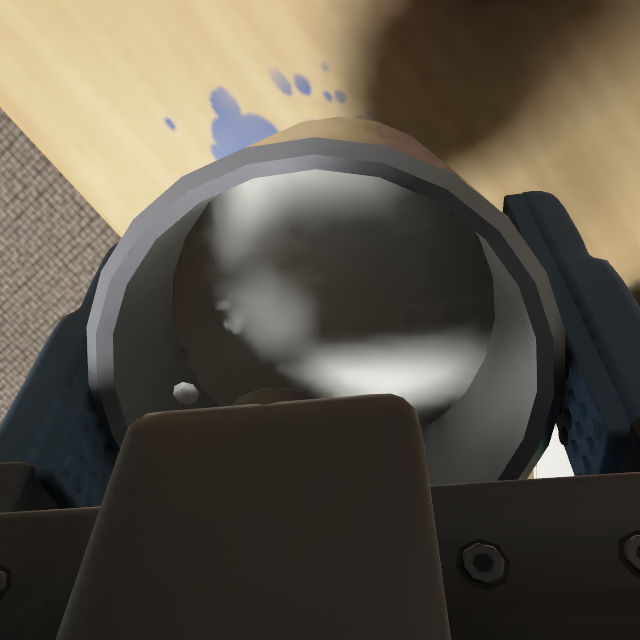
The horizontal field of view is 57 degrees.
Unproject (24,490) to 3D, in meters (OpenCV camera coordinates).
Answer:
(-0.040, 0.023, 0.078)

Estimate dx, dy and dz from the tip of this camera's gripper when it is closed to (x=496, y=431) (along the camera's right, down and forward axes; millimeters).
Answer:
(28, 34, -28)

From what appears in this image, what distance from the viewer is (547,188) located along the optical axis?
0.240m

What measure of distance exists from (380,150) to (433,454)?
0.207 feet

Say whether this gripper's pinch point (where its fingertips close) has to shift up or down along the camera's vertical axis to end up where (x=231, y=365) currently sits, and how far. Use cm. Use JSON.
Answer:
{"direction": "down", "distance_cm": 2.5}

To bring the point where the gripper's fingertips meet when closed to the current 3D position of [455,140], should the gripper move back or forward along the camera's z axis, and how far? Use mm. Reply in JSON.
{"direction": "forward", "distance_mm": 109}

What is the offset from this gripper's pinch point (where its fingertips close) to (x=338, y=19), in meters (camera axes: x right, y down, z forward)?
(0.005, -0.100, 0.096)

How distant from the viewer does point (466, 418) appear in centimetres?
11.2

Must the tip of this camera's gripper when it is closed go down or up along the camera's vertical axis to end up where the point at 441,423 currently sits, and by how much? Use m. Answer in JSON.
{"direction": "down", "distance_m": 0.036}

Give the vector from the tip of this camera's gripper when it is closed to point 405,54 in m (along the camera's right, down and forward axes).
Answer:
(0.031, -0.088, 0.099)

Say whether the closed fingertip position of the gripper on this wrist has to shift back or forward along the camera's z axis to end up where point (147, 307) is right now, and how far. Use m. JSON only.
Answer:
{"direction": "back", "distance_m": 0.025}

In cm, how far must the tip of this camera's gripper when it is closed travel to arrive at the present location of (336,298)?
1.7

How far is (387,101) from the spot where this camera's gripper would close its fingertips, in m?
0.130

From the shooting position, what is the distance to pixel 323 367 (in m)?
0.120

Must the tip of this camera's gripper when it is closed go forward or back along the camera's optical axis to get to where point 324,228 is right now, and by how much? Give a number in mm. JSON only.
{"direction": "back", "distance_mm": 17}

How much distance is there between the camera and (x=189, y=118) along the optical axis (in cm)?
24.0

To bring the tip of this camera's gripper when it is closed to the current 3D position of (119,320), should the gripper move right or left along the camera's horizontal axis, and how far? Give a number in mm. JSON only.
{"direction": "left", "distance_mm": 32}

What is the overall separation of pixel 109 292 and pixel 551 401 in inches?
2.59

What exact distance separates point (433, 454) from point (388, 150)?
0.063 metres

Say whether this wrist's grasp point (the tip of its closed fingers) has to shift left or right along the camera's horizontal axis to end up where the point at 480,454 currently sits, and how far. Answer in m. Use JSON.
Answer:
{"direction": "right", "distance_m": 0.026}
